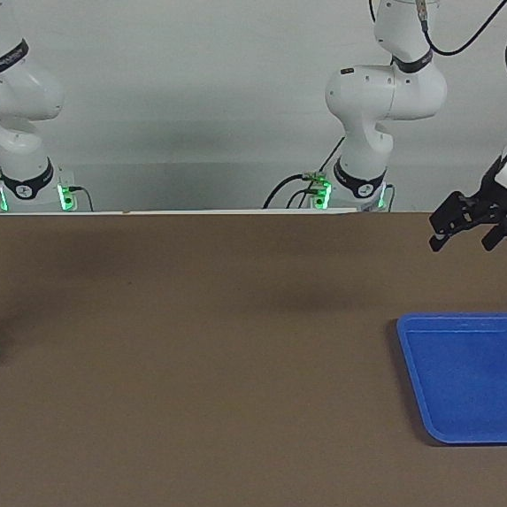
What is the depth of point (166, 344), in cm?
104.4
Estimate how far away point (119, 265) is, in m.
1.151
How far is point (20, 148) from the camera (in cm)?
120.4
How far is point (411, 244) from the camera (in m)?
1.193
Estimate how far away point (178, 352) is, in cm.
103.3
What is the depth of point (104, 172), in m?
1.917
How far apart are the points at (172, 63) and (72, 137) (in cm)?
41.6
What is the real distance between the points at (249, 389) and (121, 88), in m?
1.120
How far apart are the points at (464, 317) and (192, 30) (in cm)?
108.1
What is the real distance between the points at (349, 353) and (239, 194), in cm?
113.0
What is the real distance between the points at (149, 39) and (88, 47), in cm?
17.9
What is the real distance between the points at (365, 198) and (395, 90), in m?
0.287
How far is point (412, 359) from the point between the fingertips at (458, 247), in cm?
25.6
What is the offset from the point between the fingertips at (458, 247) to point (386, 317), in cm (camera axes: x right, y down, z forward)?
-2.2, 10.5, 25.7
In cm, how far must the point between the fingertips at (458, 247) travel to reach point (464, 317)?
27.9
